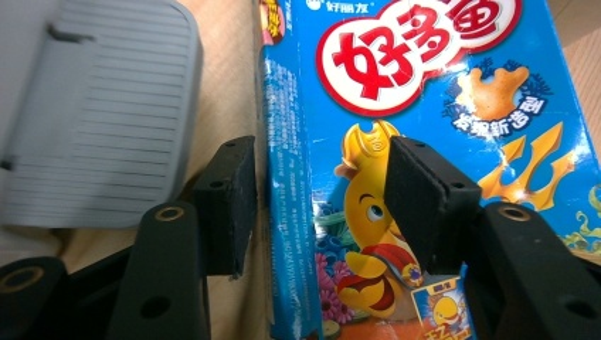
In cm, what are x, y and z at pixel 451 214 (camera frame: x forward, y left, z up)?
(6.4, -3.1, -0.9)

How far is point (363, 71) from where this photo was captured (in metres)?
0.115

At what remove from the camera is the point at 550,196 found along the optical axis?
0.098 m

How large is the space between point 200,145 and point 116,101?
3.5 cm

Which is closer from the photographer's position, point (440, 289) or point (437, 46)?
point (440, 289)

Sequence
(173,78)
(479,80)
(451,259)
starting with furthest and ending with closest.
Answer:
(479,80), (173,78), (451,259)

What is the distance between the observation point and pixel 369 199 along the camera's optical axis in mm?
104

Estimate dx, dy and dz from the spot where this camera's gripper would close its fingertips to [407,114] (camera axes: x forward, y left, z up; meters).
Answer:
(0.004, -0.034, 0.016)

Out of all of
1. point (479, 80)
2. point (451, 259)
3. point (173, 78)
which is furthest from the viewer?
point (479, 80)

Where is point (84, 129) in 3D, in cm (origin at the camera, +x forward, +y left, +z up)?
(8.2, 5.8, 1.1)

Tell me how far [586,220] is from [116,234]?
0.150 metres

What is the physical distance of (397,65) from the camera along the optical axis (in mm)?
116

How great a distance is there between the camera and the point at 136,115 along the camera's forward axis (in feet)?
0.279

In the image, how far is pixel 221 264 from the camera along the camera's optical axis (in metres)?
0.069

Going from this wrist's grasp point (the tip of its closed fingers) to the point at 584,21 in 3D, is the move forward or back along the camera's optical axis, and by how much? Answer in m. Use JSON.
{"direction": "forward", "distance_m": 0.032}

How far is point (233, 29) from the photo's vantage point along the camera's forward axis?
13.2 cm

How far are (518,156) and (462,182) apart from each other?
54 mm

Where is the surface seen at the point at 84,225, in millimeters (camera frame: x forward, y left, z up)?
(76, 54, -14)

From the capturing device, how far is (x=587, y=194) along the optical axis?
94 mm

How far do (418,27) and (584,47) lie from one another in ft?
0.393

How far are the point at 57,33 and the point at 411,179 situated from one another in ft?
0.339

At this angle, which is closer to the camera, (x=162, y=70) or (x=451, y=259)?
(x=451, y=259)

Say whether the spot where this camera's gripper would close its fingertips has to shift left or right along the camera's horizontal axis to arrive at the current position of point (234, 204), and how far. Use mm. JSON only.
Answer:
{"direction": "left", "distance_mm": 19}

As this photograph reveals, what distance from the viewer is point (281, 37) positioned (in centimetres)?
10.1

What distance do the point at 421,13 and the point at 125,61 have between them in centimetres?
10.8

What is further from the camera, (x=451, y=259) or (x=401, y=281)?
(x=401, y=281)

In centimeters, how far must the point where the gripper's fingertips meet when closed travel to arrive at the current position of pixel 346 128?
1.5
